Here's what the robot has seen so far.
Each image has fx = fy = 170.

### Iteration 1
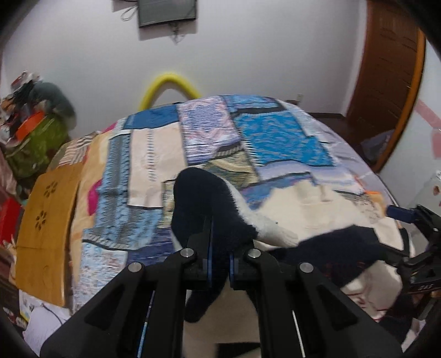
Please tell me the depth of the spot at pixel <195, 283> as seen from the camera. 65 millimetres
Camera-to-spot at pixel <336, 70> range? 1318 millimetres
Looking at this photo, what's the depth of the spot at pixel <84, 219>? 311 millimetres
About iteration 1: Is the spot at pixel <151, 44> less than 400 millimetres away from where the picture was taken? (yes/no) no
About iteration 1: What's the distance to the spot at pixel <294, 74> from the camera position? 1303 millimetres

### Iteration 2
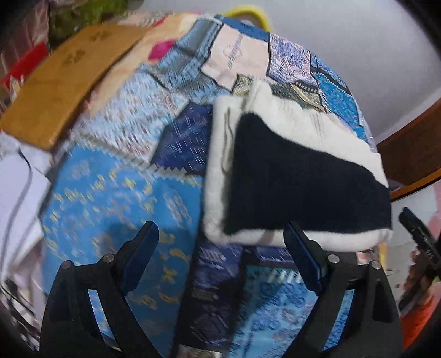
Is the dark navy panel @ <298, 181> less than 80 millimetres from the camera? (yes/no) no
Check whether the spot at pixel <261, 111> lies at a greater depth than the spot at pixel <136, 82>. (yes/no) no

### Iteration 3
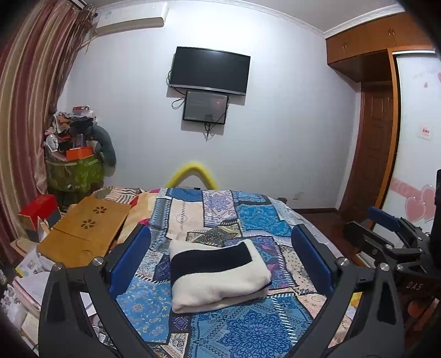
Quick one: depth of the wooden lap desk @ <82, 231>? 524 millimetres
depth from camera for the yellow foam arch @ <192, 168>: 1659 millimetres
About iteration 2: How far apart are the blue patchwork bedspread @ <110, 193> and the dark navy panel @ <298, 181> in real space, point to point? 194 millimetres
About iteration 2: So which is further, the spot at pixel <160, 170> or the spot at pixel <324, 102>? the spot at pixel <324, 102>
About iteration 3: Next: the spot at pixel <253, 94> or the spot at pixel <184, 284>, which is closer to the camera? the spot at pixel <184, 284>
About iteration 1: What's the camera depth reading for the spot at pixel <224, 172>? 403 millimetres
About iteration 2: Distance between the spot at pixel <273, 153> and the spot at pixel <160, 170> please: 126 millimetres
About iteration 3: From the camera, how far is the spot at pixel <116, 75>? 1267 millimetres
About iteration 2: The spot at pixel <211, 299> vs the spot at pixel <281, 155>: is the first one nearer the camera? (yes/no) yes
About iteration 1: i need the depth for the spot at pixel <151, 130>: 509 millimetres
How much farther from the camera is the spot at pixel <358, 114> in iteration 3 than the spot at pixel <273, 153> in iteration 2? 1593 millimetres
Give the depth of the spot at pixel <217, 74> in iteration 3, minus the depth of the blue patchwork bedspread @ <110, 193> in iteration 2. 1220 millimetres
